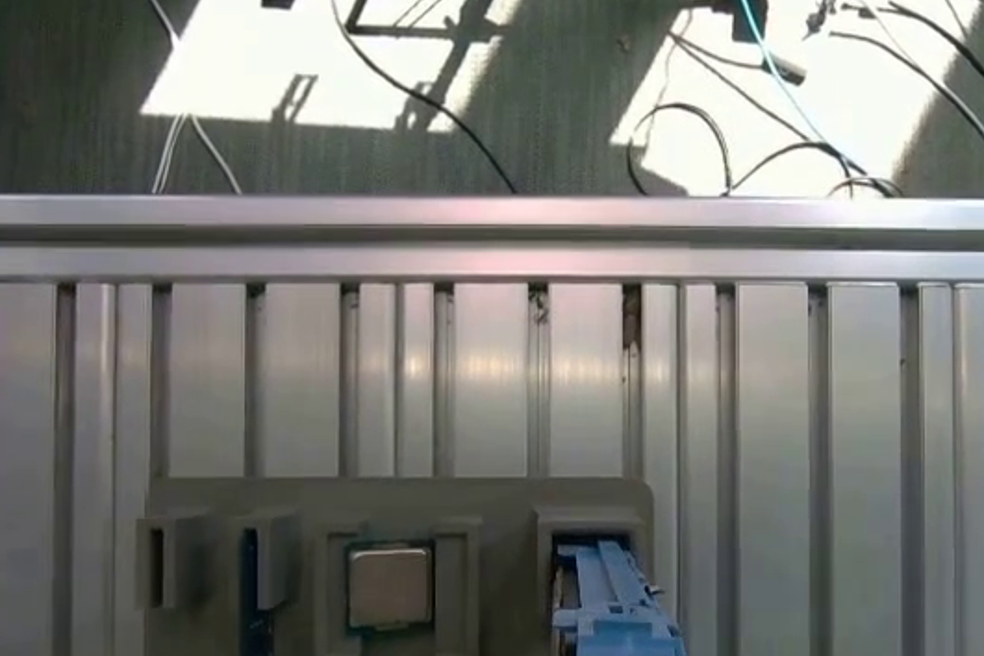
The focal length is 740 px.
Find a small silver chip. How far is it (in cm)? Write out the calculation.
Location: (388, 577)
Endpoints: (349, 588), (430, 588)
Size in pixels = 430 - 349 = 81 px
Actual size ~ 3.2 cm
Distance = focal length * actual size / size in pixels = 740 * 3.2 / 81 = 29.2 cm
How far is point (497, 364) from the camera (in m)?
0.31
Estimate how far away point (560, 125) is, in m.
1.16
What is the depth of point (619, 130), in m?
1.16
